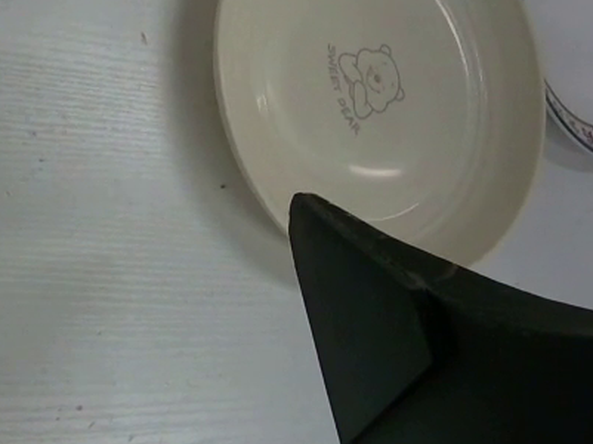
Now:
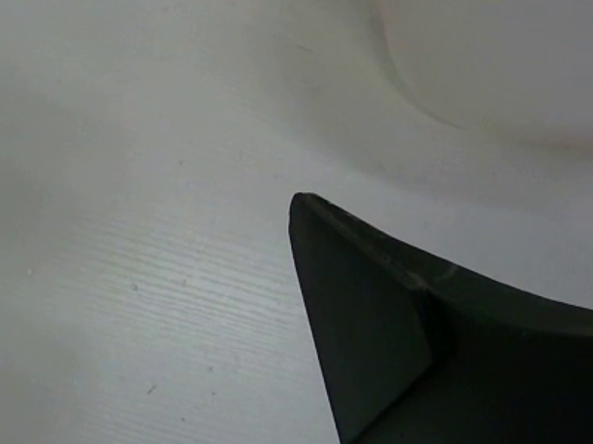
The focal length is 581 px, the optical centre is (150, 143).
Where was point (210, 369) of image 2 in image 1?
[31, 135]
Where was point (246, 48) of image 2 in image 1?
out of view
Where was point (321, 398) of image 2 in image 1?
[166, 147]
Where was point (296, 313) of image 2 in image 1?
[130, 58]
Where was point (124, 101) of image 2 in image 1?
out of view
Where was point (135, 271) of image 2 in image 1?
out of view
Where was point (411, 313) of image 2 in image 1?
on the gripper
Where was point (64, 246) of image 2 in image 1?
out of view
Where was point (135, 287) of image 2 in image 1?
out of view
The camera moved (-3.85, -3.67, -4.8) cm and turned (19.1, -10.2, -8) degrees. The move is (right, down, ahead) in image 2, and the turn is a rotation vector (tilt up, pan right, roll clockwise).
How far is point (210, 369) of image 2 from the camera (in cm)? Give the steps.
Match in image 1: (31, 135)
Lens distortion: small
Without the rotation = (31, 135) rotated by (-19.1, 10.2, 8) degrees = (122, 323)
Shift in x = 122 - 210 = -88 px
Pixels from centre = 122 - 150 = -28 px
Depth = (focal length × move right - pixels from centre × move ahead) / shift = (581 × (-3.85) - (-28) × (-4.8)) / (-88) = (-2236.85 - 134.4) / (-88) = -2371.25 / (-88) = 26.9 cm
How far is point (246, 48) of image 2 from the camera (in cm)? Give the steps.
Match in image 1: out of view, so can't triangulate
Depth by eye ≈ 33.9 cm
